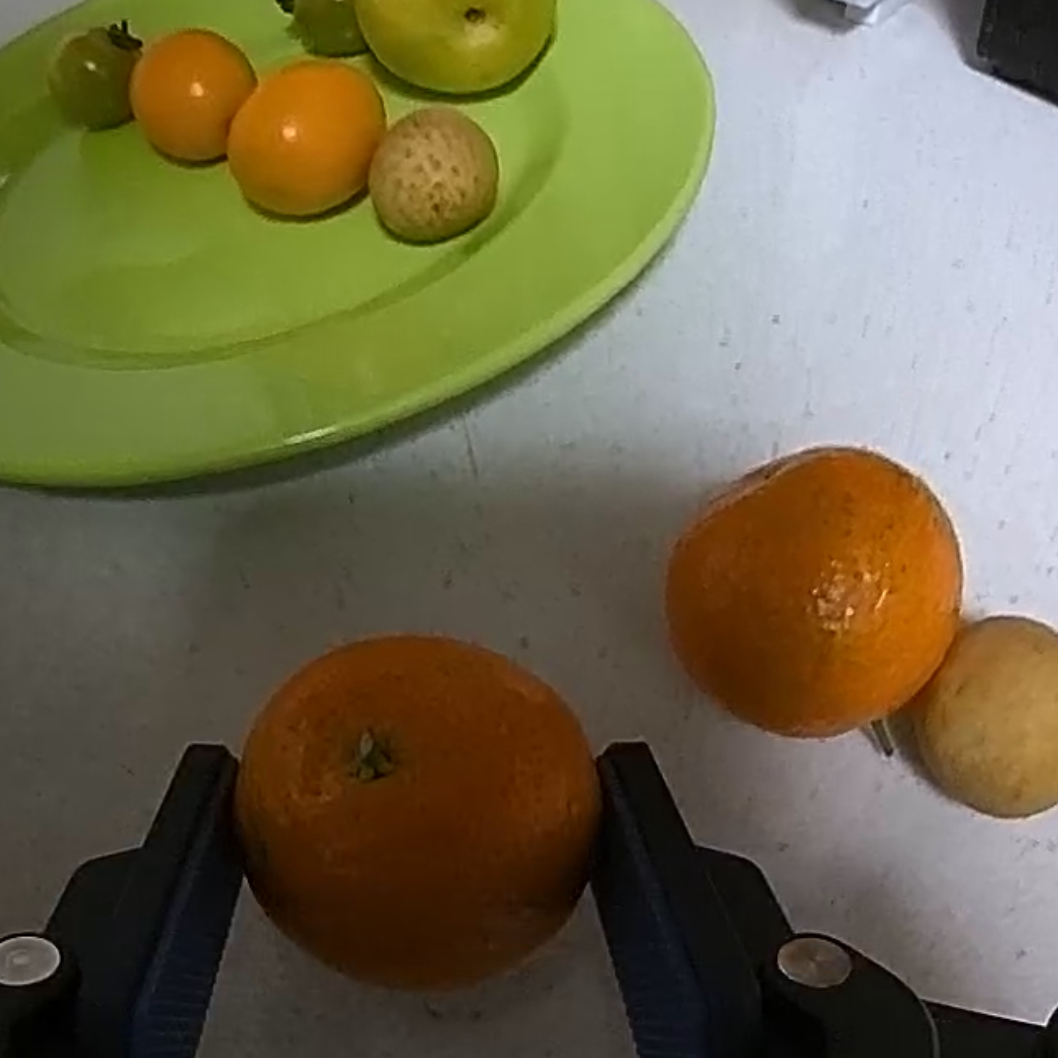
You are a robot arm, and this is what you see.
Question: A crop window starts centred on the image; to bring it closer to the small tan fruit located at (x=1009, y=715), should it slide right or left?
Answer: right

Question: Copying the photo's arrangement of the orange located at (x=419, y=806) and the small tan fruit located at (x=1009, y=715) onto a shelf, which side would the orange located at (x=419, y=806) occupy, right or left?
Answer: left

